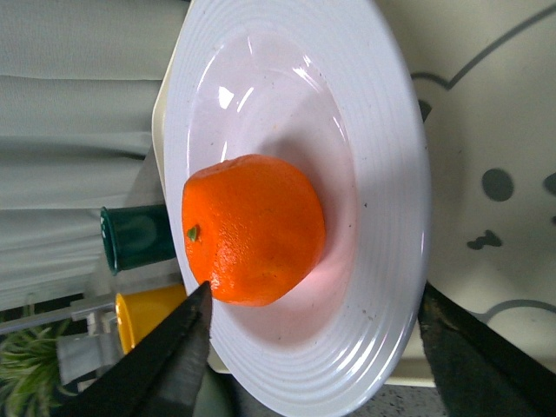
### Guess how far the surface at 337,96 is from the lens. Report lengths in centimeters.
Roughly 11.6 centimeters.

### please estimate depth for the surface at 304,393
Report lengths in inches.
5.9 inches from the camera.

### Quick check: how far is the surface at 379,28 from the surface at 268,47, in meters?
Estimated: 0.078 meters.

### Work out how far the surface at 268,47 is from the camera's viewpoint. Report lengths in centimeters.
It's roughly 16.3 centimeters from the lens.

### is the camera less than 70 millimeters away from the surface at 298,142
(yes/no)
No

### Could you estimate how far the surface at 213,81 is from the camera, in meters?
Its depth is about 0.211 meters.

